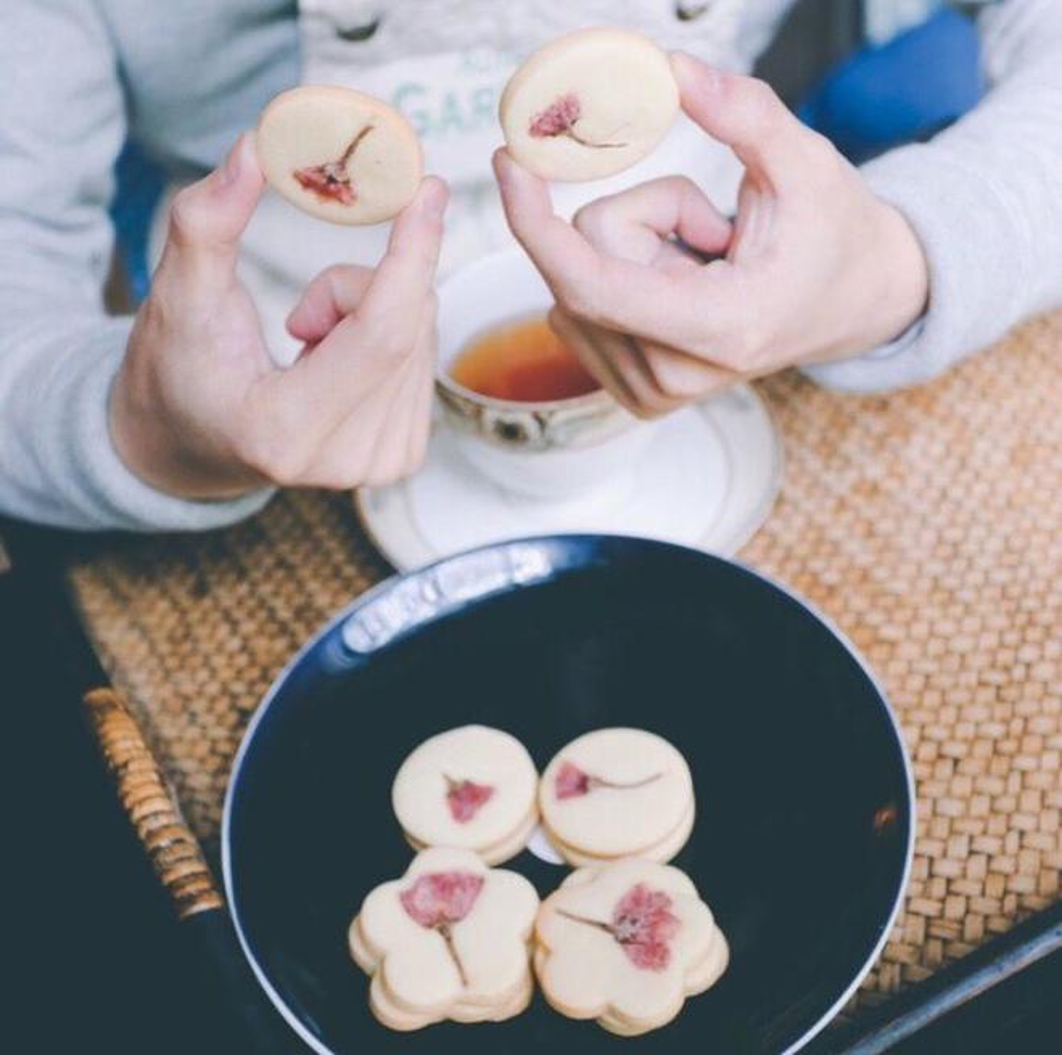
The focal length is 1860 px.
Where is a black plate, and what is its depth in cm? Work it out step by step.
Pixel: (552, 690)
Opposite edges: (234, 777), (909, 782)
Span in the image = √((909 − 234)² + (782 − 777)²) = 675 px
Actual span ≈ 21.5 cm
Depth = focal length × actual span / span in the image = 1860 × 21.5 / 675 = 59.2 cm
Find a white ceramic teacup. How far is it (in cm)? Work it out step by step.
Pixel: (526, 428)
Opposite edges: (452, 277), (597, 496)
Span in the image = √((597 − 452)² + (496 − 277)²) = 263 px
Actual span ≈ 9.1 cm
Depth = focal length × actual span / span in the image = 1860 × 9.1 / 263 = 64.4 cm
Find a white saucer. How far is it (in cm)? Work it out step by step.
Pixel: (657, 499)
Opposite edges: (364, 525), (779, 463)
Span in the image = √((779 − 364)² + (525 − 463)²) = 420 px
Actual span ≈ 15.3 cm
Depth = focal length × actual span / span in the image = 1860 × 15.3 / 420 = 67.8 cm
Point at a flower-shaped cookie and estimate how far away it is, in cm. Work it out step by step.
Pixel: (626, 946)
Opposite edges: (536, 954), (723, 936)
Span in the image = √((723 − 536)² + (954 − 936)²) = 188 px
Actual span ≈ 5.5 cm
Depth = focal length × actual span / span in the image = 1860 × 5.5 / 188 = 54.4 cm
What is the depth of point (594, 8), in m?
0.728
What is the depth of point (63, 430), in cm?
64.9
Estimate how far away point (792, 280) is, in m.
0.574
